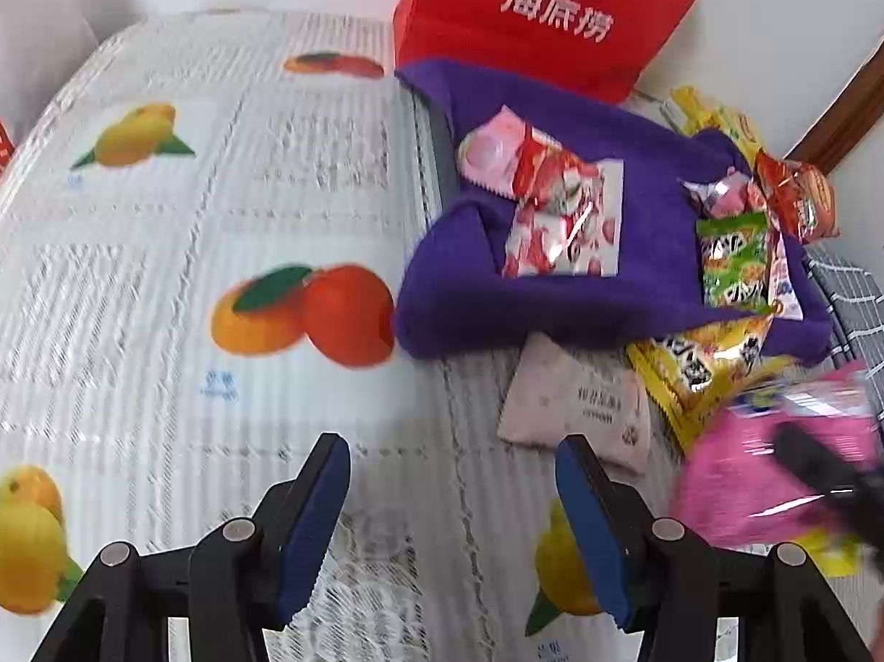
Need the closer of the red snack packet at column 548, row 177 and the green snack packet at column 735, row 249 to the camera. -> red snack packet
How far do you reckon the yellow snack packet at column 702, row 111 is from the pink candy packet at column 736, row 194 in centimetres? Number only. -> 18.2
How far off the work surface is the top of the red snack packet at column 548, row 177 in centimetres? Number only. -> 5.6
